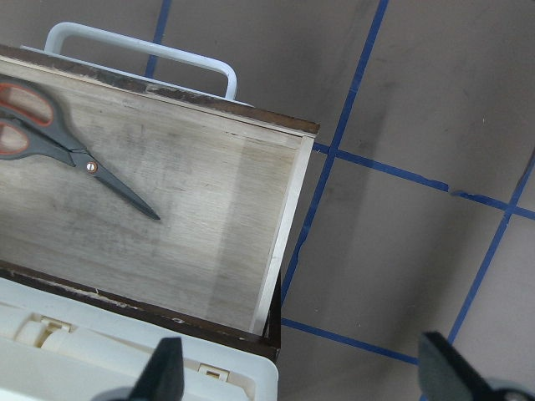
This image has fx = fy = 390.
Sideways adjustment for the handle near (22, 100)? (Unit: mm) Leave out the unit. Count right as positive. Answer: -247
Sideways adjustment for the scissors near (34, 129)? (Unit: mm) Leave out the unit. Count right as positive. Answer: -234
How far does the hand need to go straight ahead to be even with the scissors near (34, 129)? (Unit: mm) Leave out the unit. Answer: 213
In the gripper frame, how far must I translate up or down so I'm aligned with the scissors near (34, 129)? (Unit: mm) Leave out the unit. Positive means down. Answer: -105
